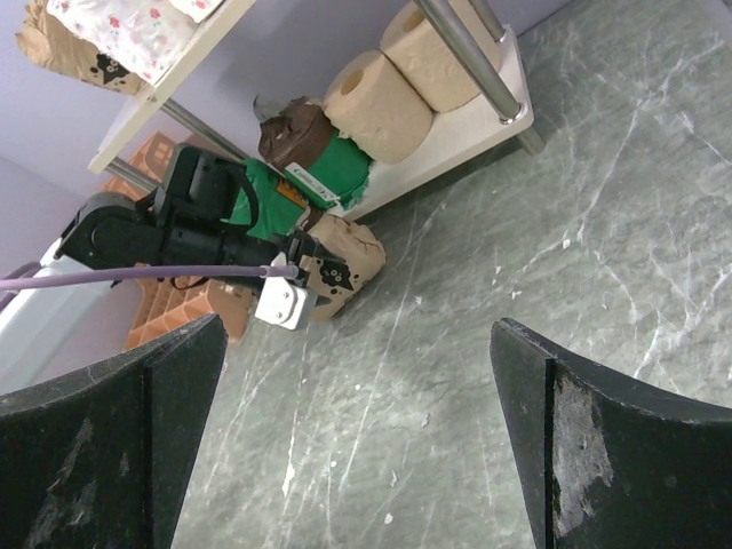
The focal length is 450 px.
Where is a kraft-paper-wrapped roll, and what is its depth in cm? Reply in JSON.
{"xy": [370, 102], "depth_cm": 55.6}
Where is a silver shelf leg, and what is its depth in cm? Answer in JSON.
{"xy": [174, 109], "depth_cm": 73.0}
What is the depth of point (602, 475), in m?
0.081
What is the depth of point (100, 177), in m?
0.988
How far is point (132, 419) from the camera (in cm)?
8.9
